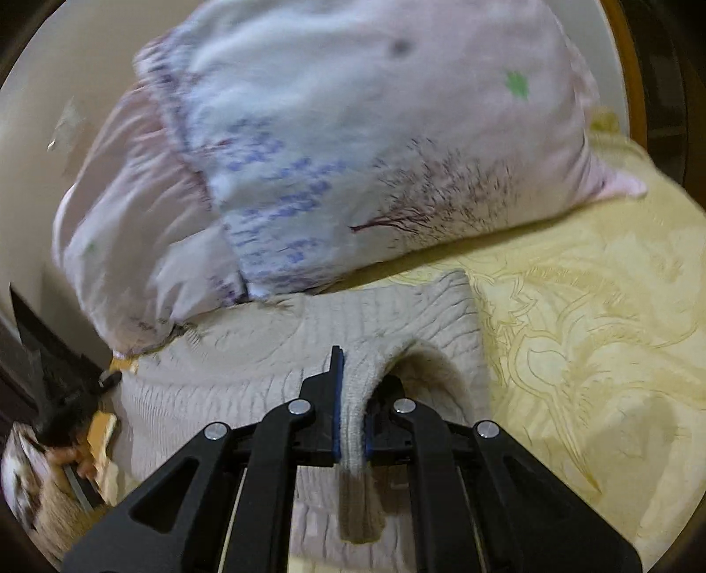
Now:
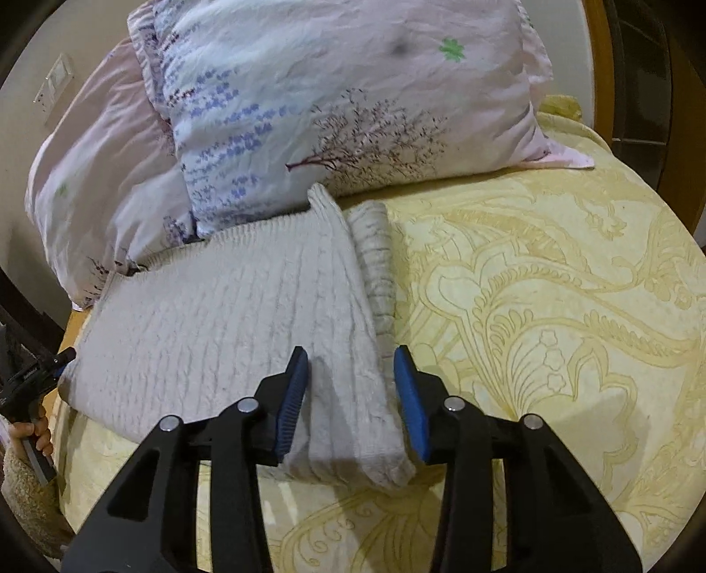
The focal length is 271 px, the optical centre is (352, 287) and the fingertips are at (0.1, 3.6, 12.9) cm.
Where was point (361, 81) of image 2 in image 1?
[428, 128]
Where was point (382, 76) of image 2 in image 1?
[450, 122]
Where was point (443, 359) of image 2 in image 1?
[536, 439]
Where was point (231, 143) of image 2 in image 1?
[282, 203]
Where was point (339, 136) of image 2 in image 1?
[409, 194]
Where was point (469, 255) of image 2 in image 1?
[553, 323]
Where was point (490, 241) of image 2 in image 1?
[570, 304]
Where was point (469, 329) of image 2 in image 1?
[559, 406]
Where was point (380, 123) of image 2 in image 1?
[452, 177]
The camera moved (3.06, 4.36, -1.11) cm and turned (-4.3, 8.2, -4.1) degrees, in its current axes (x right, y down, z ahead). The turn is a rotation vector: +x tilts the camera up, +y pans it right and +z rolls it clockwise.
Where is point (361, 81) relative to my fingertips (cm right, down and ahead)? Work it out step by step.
Match in image 1: (428, 128)
Lens distortion: too large to triangulate
Depth by eye ≈ 16.7 cm
Right of the camera ≈ 0.7 cm
Down from the camera ≈ -16.1 cm
From the fingertips = (right, down, depth) - fingertips = (0.7, -16.1, 16.7) - (0.1, 3.6, 12.9) = (0.6, -19.7, 3.8) cm
Would the fingertips close on that exact spot? no
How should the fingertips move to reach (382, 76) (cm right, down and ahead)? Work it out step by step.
Match in image 1: (450, 122)
Lens distortion: too large to triangulate
Depth by eye ≈ 16.4 cm
Right of the camera ≈ 2.3 cm
Down from the camera ≈ -16.5 cm
From the fingertips = (right, down, depth) - fingertips = (2.3, -16.5, 16.4) - (0.1, 3.6, 12.9) = (2.2, -20.1, 3.5) cm
Would the fingertips close on that exact spot? no
